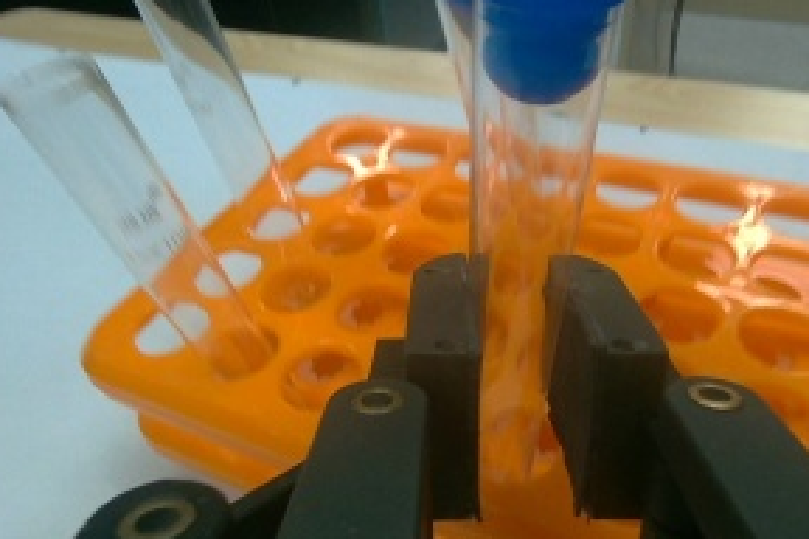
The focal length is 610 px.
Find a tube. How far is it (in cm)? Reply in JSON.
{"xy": [57, 102], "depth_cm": 9.2}
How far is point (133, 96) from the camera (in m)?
0.36
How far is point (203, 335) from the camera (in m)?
0.13
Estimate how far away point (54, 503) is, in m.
0.17
